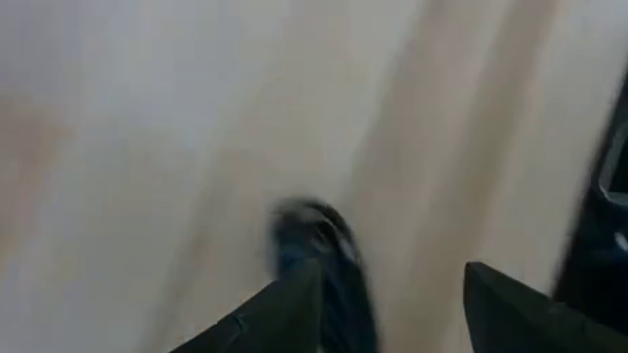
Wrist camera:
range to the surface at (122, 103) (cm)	14.3
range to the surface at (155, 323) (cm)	15.0
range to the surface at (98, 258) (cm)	14.3
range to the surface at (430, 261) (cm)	19.4
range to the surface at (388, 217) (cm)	18.4
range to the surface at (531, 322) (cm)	6.9
